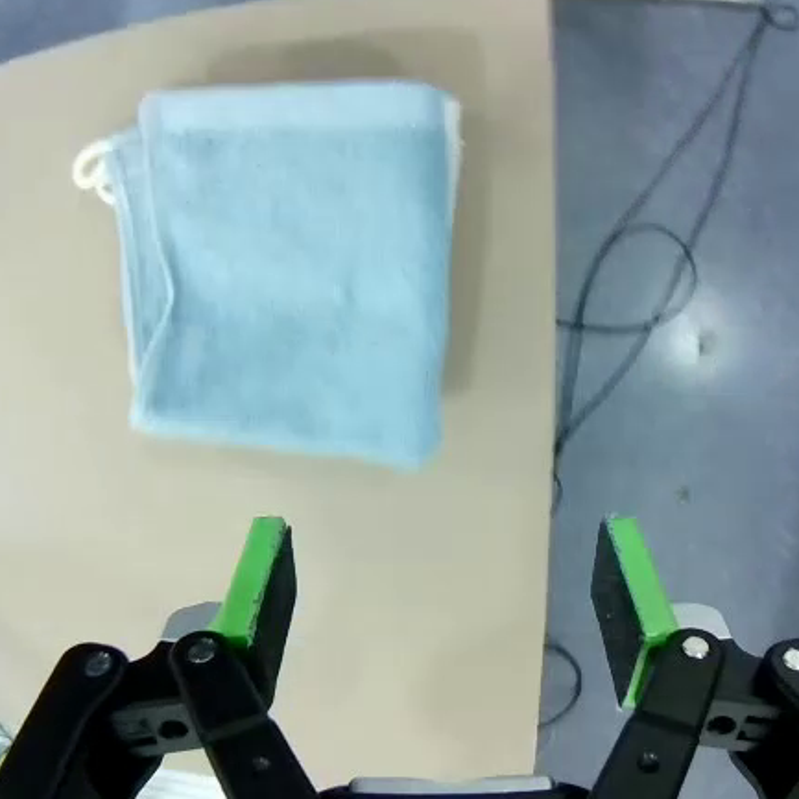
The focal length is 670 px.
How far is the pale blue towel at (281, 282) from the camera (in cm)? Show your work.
Physical span: about 17.9 cm
Opposite edges: (281, 83), (281, 451)
Span in the image = 451 - 83 = 368 px
Depth = focal length * physical span / span in the image = 670 * 17.9 / 368 = 32.6 cm
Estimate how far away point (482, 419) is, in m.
0.380
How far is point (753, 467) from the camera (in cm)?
130.8
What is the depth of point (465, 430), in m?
0.382
